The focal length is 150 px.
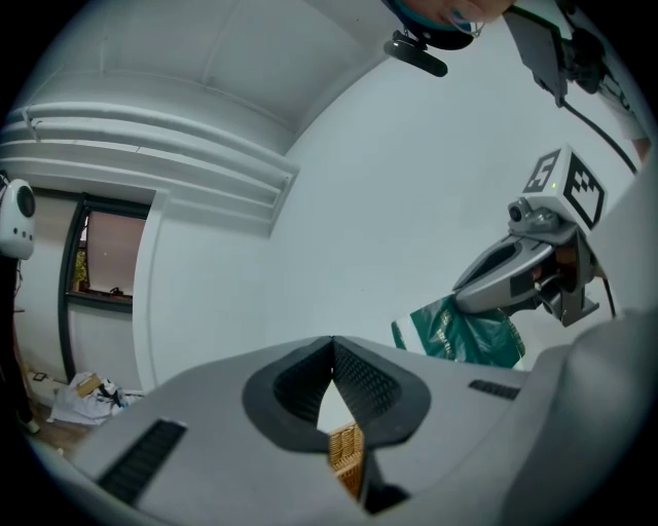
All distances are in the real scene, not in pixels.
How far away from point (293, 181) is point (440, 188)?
112.7 centimetres

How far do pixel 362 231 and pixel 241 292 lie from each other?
3.596 ft

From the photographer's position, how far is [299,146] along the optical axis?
4.140 ft

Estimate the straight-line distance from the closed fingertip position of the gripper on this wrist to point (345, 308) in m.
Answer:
0.545

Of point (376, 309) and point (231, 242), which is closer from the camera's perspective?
point (376, 309)

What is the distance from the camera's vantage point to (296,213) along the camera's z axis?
3.530ft

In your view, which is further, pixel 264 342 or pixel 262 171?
pixel 264 342

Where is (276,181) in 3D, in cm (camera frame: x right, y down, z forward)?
(-46.5, -69.6, 121.5)

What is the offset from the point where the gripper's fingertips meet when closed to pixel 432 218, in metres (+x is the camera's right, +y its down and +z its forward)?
(0.310, -0.188, 0.311)

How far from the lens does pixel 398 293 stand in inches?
18.77

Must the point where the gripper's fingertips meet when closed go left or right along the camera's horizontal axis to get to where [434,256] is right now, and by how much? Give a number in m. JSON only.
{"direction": "right", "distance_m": 0.301}

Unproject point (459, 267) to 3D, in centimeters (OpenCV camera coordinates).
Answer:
(35.2, 1.7, 35.1)

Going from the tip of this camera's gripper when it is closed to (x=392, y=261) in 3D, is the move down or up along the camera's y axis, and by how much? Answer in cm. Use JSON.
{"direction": "up", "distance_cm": 5.4}

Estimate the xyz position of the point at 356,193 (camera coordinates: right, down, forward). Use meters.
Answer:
(0.121, -0.313, 0.674)

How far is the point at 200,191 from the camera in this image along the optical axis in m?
1.021

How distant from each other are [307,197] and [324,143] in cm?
43.2

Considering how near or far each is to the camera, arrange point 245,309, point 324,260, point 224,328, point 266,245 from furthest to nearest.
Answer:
1. point 266,245
2. point 245,309
3. point 224,328
4. point 324,260

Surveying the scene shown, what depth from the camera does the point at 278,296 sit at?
1115 millimetres

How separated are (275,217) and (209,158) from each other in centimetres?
73.8

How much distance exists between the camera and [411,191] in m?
0.479

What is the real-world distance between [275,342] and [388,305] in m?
0.981

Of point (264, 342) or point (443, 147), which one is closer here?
point (443, 147)

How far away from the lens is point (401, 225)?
499mm

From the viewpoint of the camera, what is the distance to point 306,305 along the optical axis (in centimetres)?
83.7

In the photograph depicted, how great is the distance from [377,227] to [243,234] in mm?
1173

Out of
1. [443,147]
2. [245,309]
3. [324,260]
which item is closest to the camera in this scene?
[443,147]

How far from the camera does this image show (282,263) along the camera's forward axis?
1132 mm
